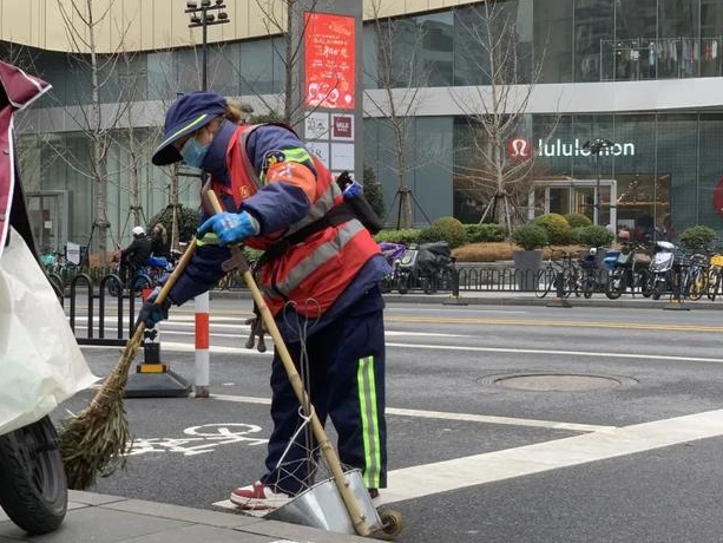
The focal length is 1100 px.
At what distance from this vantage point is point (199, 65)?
44.7m

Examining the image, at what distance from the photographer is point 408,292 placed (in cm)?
2882

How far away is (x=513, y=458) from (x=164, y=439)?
2431 mm

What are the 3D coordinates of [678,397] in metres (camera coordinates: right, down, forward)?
(2.57, 1.02, 8.89)

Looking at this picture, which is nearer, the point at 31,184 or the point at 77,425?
the point at 77,425

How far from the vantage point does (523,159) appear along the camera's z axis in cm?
4277

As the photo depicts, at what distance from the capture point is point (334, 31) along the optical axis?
28.0 meters

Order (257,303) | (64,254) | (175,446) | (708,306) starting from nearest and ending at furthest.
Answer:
(257,303) < (175,446) < (708,306) < (64,254)

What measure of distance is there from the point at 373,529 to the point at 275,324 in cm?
95

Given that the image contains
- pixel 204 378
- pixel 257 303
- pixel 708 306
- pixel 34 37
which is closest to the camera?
pixel 257 303

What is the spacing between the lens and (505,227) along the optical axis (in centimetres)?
3740

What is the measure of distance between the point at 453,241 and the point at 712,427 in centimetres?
2790

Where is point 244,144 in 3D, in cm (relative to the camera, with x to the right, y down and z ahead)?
(-51, -55, 483)

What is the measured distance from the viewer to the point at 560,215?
39829mm

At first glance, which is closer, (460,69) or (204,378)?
(204,378)

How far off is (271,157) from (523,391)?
209 inches

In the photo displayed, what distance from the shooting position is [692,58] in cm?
4249

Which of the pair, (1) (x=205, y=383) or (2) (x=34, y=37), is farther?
(2) (x=34, y=37)

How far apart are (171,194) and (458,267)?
14.5 metres

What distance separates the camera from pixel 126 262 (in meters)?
22.2

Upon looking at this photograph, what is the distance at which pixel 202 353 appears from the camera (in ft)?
30.2

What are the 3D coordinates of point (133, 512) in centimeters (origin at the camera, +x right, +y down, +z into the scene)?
(-99, 105, 482)

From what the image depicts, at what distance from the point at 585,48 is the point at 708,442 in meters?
38.4
